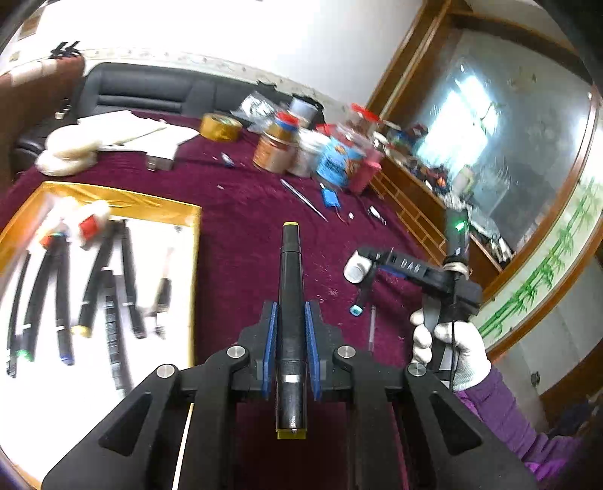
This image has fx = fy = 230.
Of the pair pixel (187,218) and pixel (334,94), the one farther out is pixel (334,94).
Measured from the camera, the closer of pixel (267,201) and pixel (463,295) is pixel (463,295).
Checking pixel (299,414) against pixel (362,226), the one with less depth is pixel (299,414).
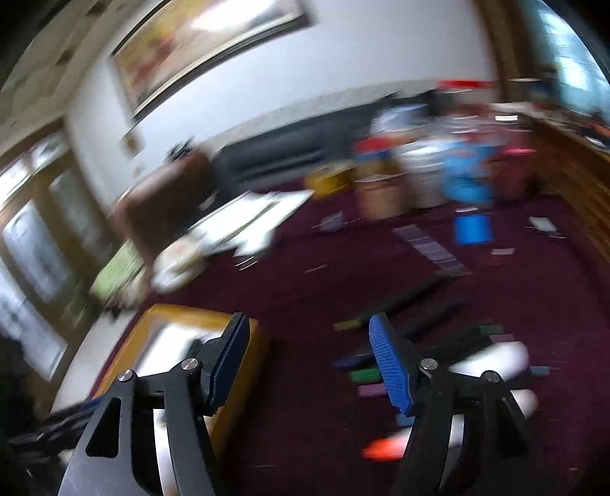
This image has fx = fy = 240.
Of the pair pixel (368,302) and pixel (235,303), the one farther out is pixel (235,303).
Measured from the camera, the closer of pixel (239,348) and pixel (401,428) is pixel (239,348).
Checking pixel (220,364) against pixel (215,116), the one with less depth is pixel (220,364).
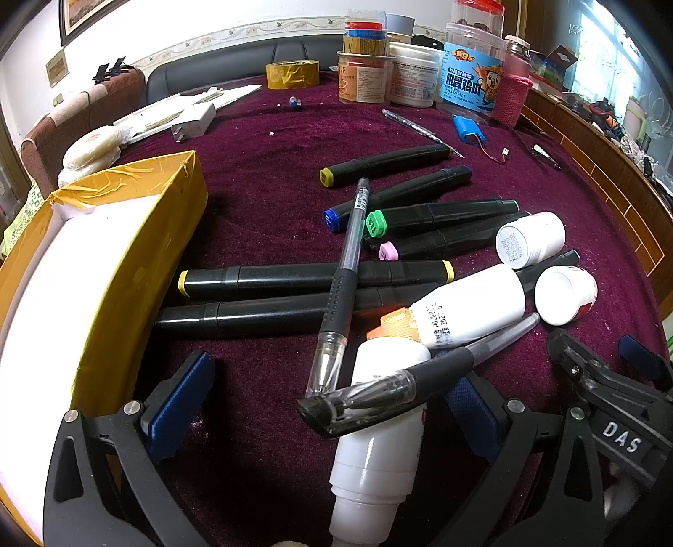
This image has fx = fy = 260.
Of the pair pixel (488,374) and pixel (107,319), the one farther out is pixel (488,374).
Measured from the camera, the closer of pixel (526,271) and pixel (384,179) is pixel (526,271).
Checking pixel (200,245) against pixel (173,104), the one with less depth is pixel (200,245).
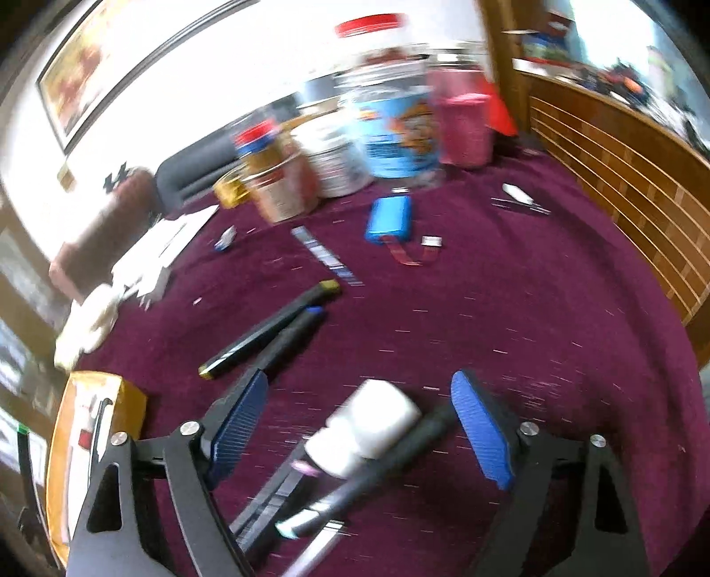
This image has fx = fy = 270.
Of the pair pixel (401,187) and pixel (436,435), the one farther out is pixel (401,187).
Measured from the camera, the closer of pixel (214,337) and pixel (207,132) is pixel (214,337).
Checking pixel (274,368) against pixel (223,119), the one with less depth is pixel (274,368).
